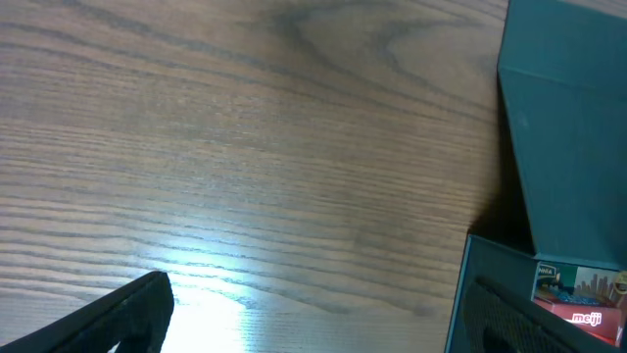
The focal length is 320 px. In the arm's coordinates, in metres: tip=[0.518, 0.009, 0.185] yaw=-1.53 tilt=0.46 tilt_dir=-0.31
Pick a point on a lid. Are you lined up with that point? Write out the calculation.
Lid: pixel (562, 60)
Spot straight below the gripper: (278, 207)
Offset right in the picture: about 0.282 m
Offset up in the picture: about 0.149 m
Picture right, in the arm's axes = (cos(yaw), sin(yaw)) = (cos(-1.53), sin(-1.53)) = (0.041, -0.999)
Picture up, in the arm's axes = (-sin(yaw), cos(yaw)) = (0.999, 0.041)
Move = offset right * picture right + offset up * picture up = 0.282 * (0.041, -0.999) + 0.149 * (0.999, 0.041) = (0.160, -0.276) m
Target = tip + move = (0.518, 0.009) + (0.160, -0.276) = (0.678, -0.267) m
Length of the move = sqrt(0.160^2 + (-0.276)^2) = 0.319 m
Lined up (within 0.02 m)? 0.319 >= 0.02, so no
